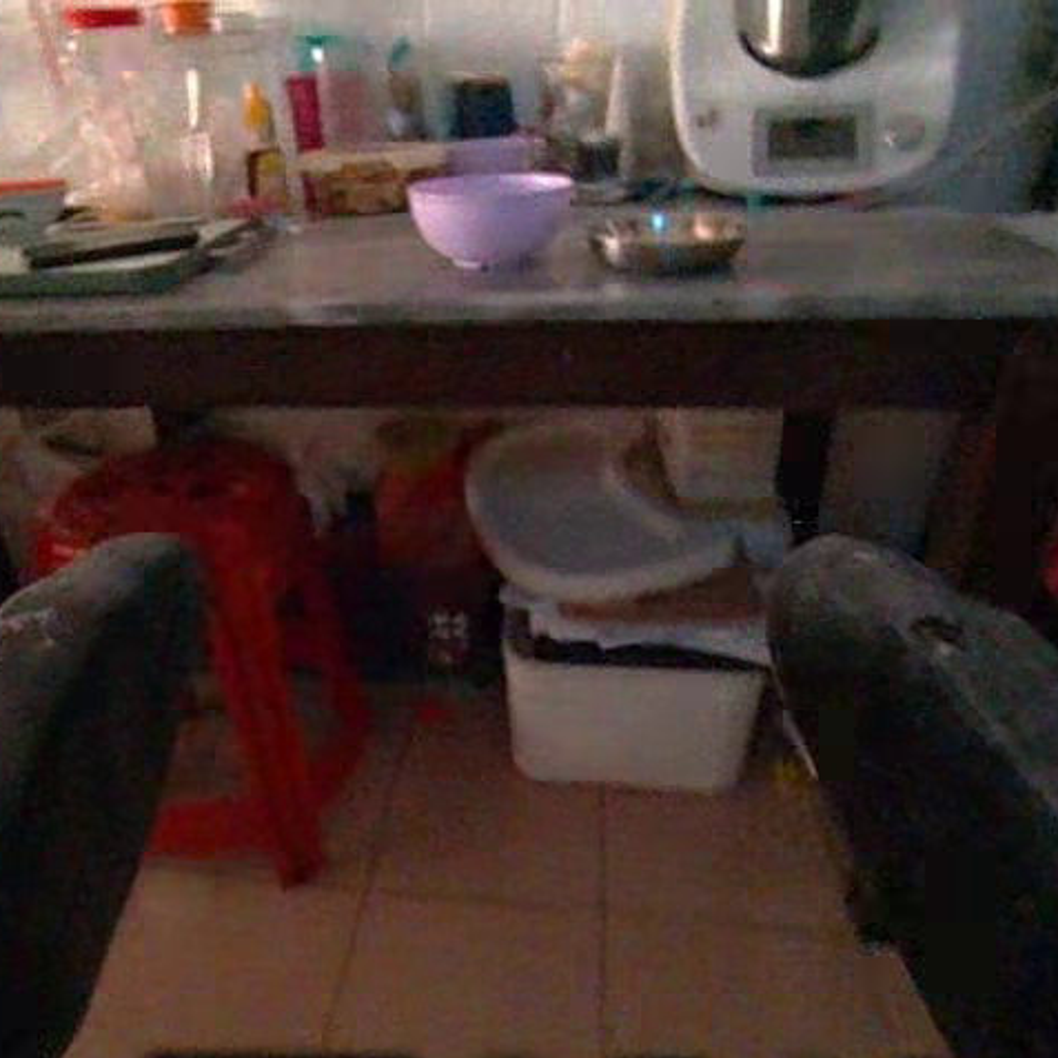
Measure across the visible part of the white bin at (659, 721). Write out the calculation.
Real size ~ 29.7 cm
Endpoints: (507, 700), (751, 735)
Size in the image = sqrt((751 - 507)**2 + (735 - 700)**2) = 246 px
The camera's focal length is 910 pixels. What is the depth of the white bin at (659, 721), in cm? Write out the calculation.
Distance from the camera = focal length * real size / size in the image = 910 * 29.7 / 246 = 109.9 cm
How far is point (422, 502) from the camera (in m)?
1.252
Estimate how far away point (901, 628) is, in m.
0.080
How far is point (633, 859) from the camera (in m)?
1.061
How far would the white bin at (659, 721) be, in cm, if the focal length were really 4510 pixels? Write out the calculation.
Distance from the camera = focal length * real size / size in the image = 4510 * 29.7 / 246 = 544.5 cm
